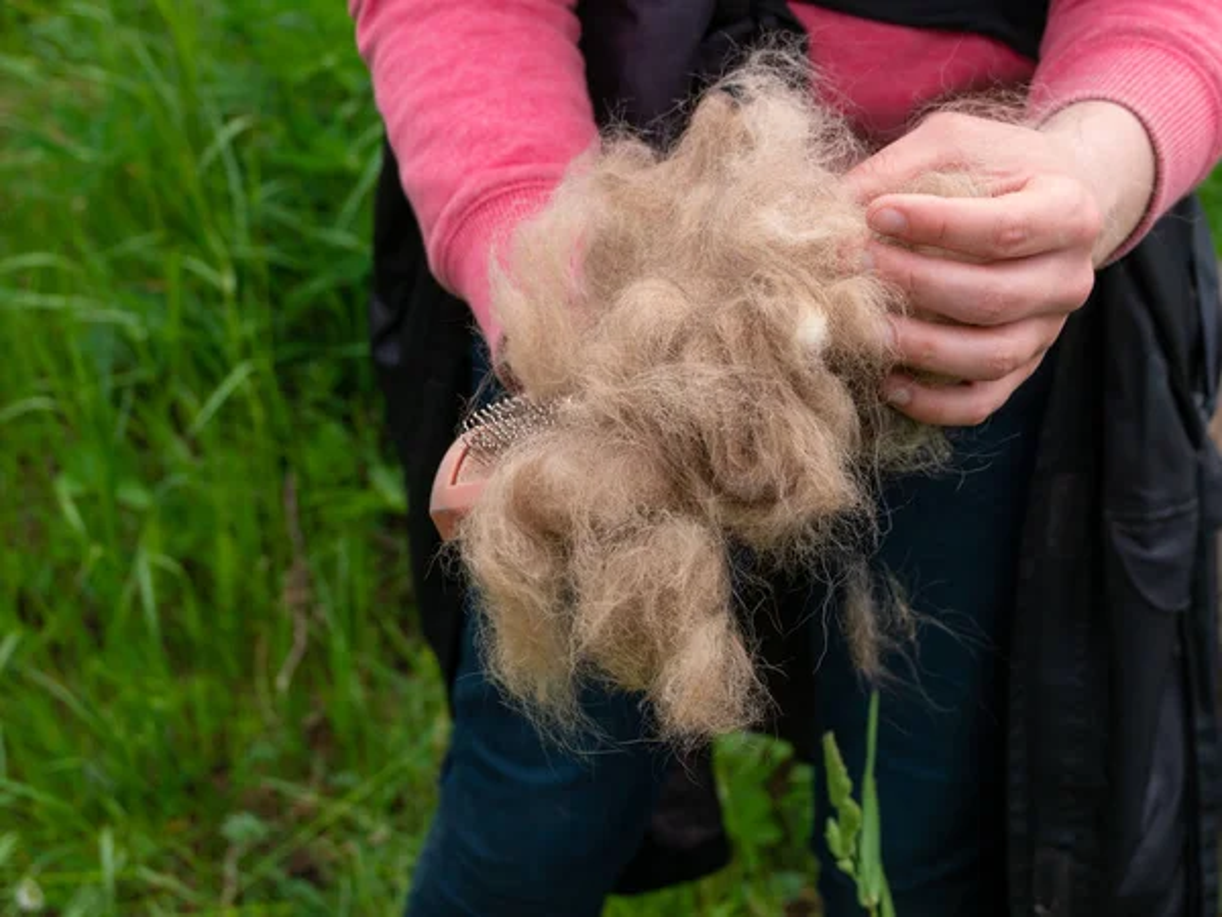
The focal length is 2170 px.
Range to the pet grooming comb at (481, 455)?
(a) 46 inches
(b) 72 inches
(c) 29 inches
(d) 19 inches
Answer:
(c) 29 inches
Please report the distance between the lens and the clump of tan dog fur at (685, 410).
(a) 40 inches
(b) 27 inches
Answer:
(b) 27 inches
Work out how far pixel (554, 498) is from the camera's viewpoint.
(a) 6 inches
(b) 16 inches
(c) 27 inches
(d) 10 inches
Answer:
(c) 27 inches
